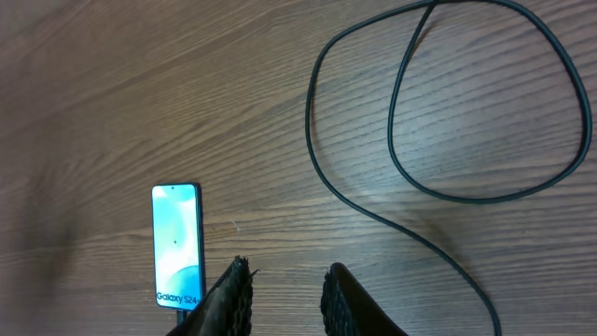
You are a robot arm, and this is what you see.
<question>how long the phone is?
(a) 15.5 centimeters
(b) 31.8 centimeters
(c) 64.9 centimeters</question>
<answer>a</answer>
